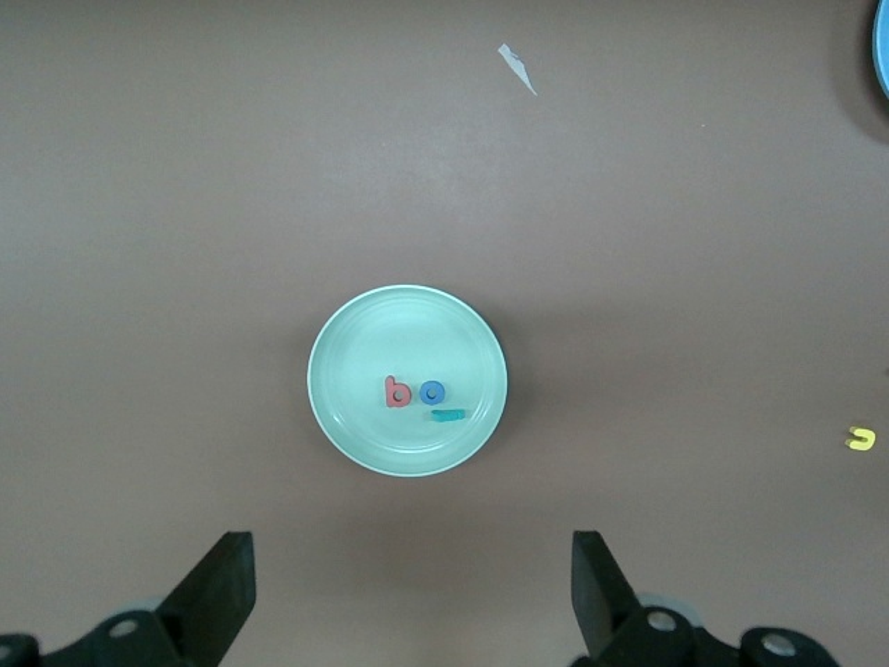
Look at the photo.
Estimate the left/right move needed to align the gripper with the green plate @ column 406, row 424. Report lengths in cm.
left 3.5 centimetres
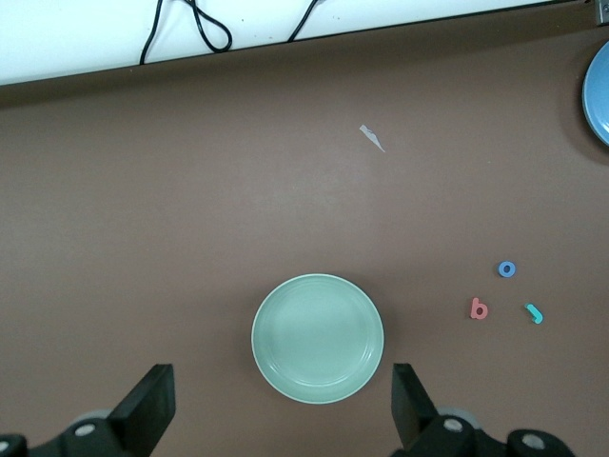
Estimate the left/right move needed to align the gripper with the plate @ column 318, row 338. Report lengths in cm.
right 2.6 centimetres
